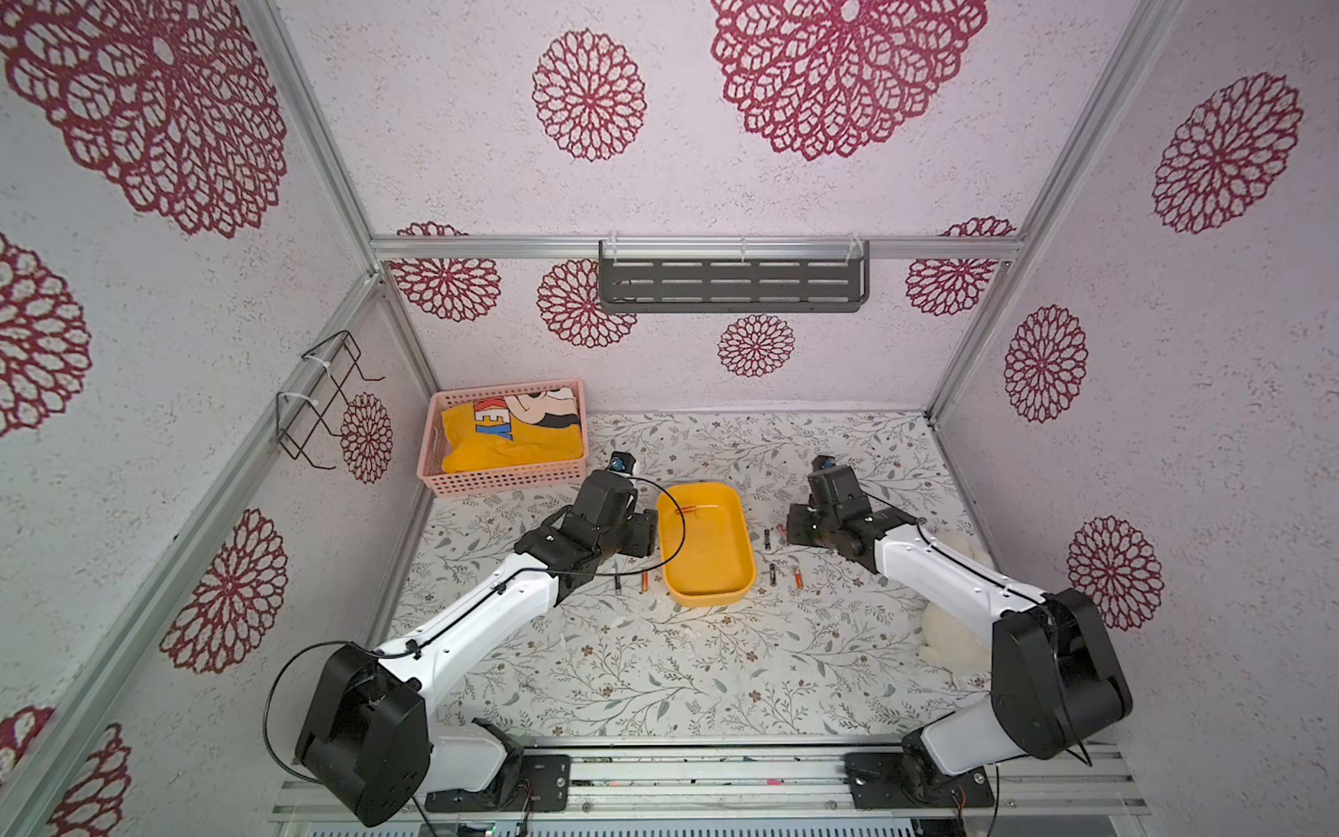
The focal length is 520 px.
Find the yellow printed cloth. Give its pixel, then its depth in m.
(541, 423), 1.131 m
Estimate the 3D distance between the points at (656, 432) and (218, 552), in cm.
80.0
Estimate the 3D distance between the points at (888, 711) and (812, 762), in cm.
14.6
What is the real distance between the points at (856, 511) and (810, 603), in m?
0.301
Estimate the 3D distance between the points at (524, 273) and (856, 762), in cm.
101.0
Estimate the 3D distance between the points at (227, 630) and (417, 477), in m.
0.411
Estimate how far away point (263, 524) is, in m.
0.724
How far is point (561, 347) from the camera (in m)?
1.146
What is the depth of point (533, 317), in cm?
108.3
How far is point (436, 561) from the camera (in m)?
0.994
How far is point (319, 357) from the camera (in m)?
0.802
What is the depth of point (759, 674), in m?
0.861
